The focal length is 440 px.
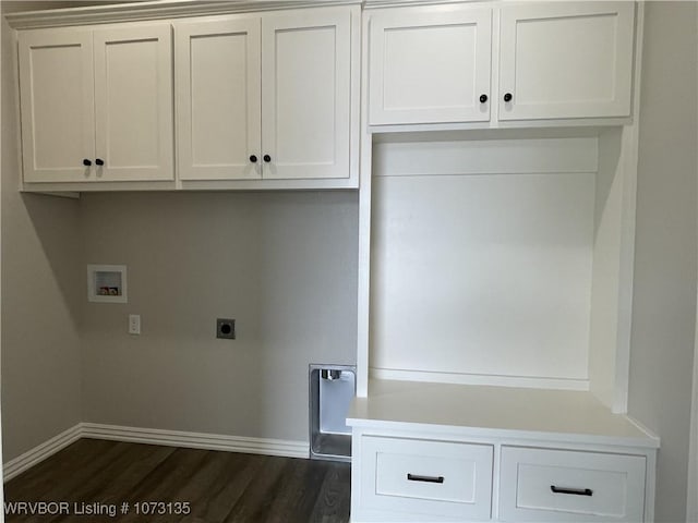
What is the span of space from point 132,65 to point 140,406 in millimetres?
1852

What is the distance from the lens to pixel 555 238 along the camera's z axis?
196cm

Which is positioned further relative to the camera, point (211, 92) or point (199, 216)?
point (199, 216)

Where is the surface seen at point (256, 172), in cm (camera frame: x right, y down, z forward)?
(-41, -39, 193)

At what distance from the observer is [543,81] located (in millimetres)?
1677

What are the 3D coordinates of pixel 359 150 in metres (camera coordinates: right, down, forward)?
(0.04, -0.46, 1.83)

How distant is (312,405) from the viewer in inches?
94.4

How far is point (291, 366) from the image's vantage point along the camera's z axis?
2.42 m

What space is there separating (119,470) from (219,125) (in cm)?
184

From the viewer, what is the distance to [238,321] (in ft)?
8.02

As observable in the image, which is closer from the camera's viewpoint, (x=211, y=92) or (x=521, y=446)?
(x=521, y=446)

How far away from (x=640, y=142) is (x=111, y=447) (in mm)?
3017

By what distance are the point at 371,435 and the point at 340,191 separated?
1232mm

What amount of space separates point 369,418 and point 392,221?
2.96 feet

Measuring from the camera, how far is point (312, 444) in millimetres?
2410

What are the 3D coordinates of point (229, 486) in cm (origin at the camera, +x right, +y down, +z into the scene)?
(-59, 111, 216)

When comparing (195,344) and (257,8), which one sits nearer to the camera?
(257,8)

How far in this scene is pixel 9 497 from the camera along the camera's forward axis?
206cm

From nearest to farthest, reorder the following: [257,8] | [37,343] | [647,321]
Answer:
1. [647,321]
2. [257,8]
3. [37,343]

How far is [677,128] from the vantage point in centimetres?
140

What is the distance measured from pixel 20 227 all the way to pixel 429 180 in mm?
2037

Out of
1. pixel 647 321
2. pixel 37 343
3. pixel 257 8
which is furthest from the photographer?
pixel 37 343

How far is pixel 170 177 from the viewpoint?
201cm
